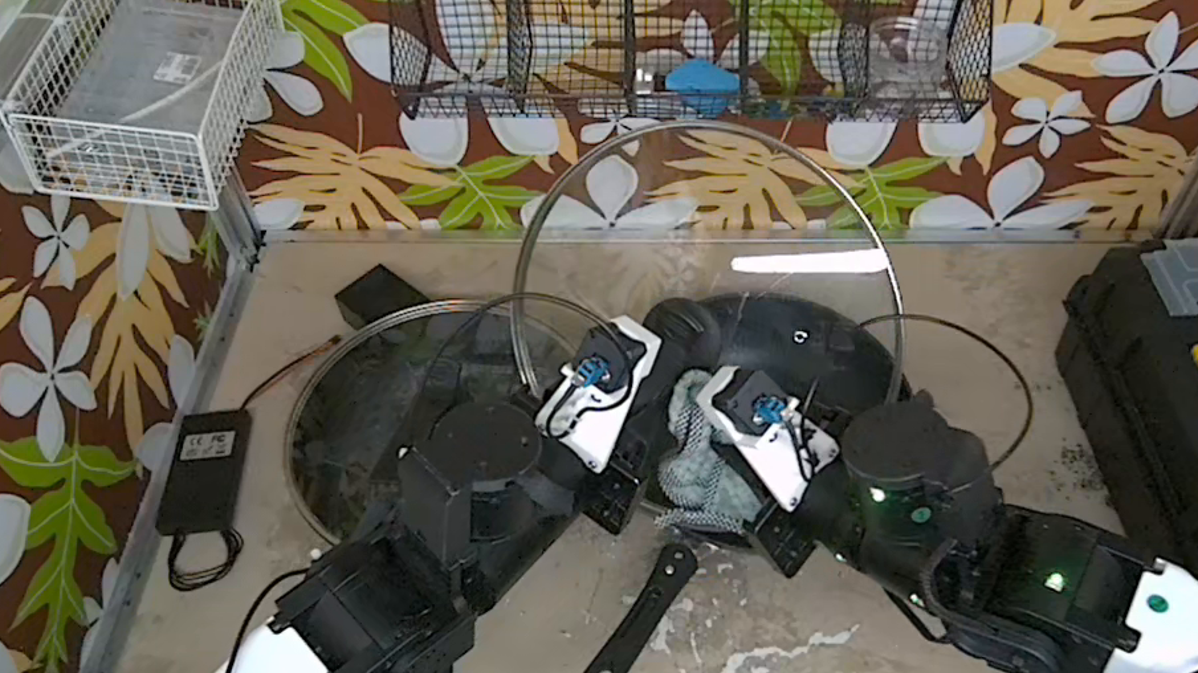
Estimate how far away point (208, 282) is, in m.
1.20
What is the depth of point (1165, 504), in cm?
87.5
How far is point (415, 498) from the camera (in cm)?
48.7
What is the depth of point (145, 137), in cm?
77.2
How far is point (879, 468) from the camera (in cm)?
50.3
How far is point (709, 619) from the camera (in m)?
0.92
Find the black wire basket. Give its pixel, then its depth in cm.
(636, 12), 99.0 cm
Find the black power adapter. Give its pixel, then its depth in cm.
(203, 493), 99.8 cm
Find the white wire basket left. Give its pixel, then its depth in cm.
(141, 73), 87.4 cm
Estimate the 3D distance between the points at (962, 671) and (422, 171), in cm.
82.0
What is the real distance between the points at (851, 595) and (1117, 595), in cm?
46.1
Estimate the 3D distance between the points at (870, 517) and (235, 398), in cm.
81.1
